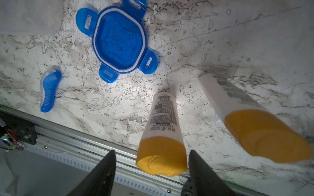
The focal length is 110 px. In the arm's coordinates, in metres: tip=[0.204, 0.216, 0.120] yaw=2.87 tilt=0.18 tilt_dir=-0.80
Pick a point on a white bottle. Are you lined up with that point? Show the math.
White bottle: pixel (161, 115)
Where the gripper would land: (153, 157)
Gap right in the picture ≈ 0.001 m
Gap up in the picture ≈ 0.017 m
Picture right, in the arm's axes = (cos(yaw), sin(yaw)) = (cos(2.87), sin(2.87)) = (-0.963, 0.268)
Picture up, in the arm's axes = (-sin(yaw), cos(yaw)) = (-0.268, -0.963)
Move = gap right × picture right + gap up × picture up = 0.001 × (-0.963, 0.268) + 0.017 × (-0.268, -0.963) = (-0.006, -0.016) m
Goal = tip + move = (0.204, 0.216) + (-0.006, -0.016) = (0.198, 0.200) m
Length of the move = √((-0.006)² + (-0.016)²) = 0.017 m
Lined up (within 0.02 m)? 0.017 < 0.02, so yes
